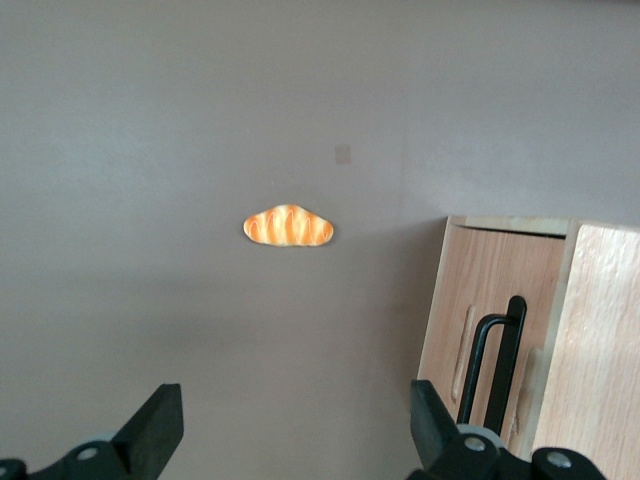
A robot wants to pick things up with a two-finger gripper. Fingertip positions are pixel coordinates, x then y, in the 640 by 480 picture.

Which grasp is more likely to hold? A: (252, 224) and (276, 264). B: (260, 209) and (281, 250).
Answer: B

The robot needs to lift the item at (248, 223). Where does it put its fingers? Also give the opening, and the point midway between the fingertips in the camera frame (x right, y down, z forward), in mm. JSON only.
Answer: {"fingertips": [[289, 199], [290, 251]], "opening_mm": 80, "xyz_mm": [-51, -32, 604]}

